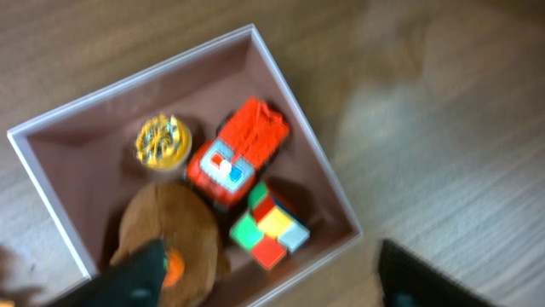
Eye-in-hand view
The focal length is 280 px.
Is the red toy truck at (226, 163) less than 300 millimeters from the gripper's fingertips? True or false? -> True
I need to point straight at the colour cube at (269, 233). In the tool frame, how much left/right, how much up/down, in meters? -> 0.003 meters left; 0.095 meters down
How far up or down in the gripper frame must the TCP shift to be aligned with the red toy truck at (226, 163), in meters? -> 0.036 meters down
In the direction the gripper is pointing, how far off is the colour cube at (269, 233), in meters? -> 0.115 meters
